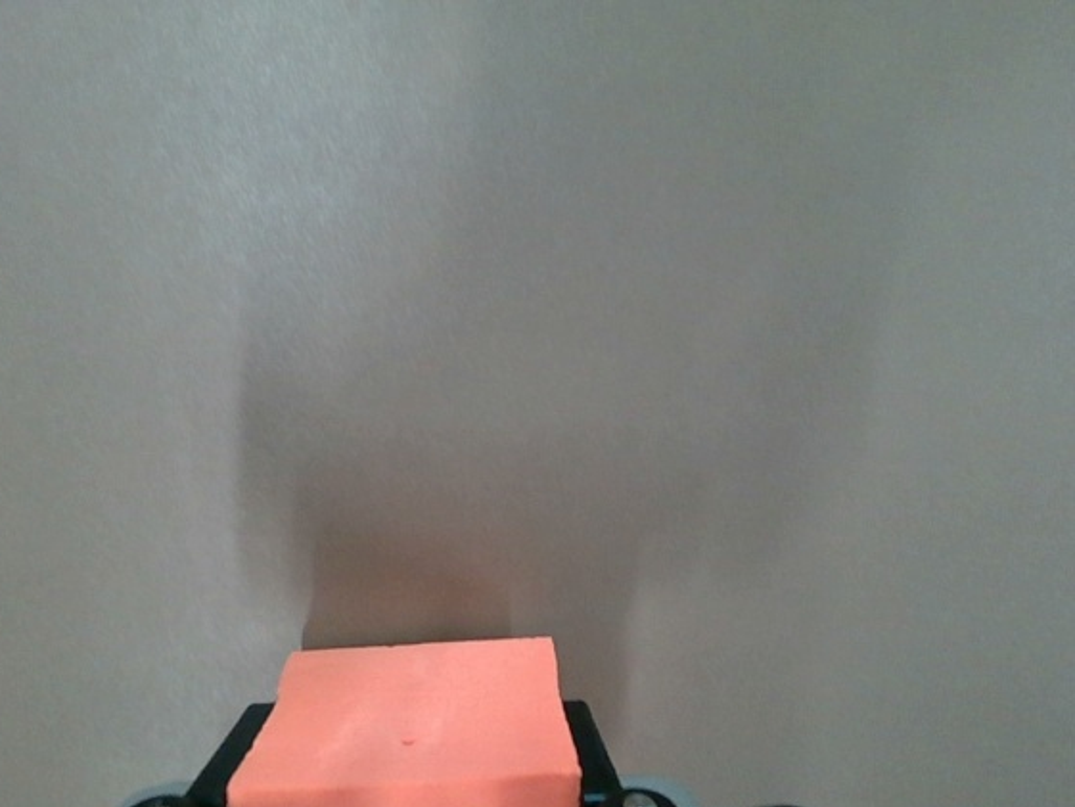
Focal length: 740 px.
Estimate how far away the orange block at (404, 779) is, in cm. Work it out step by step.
True size ≈ 5.6 cm
Edges: (232, 779), (579, 779)
Apparent size = 579 − 232 = 347 px
Distance from the camera = focal length × true size ÷ apparent size = 740 × 5.6 ÷ 347 = 11.9 cm
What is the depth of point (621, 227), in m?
0.169
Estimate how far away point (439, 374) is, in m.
0.172
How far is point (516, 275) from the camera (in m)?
0.170
